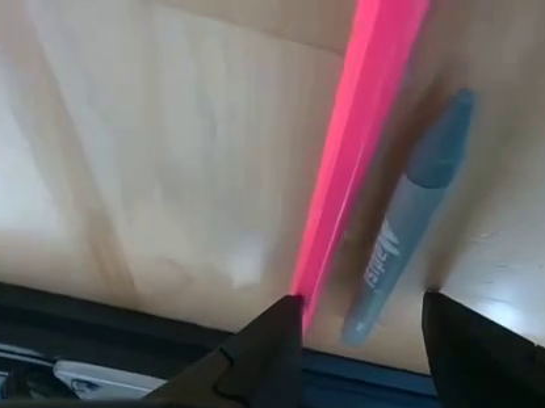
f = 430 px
In order to be centred horizontally, the pink pencil seen at column 356, row 146 would have to be shifted to the left.
the on-screen vertical direction for getting the grey crayon seen at column 409, row 217 to the pink pencil seen at column 356, row 146 is up
The direction the grey crayon seen at column 409, row 217 must move sideways to be horizontally centred in the image is left.
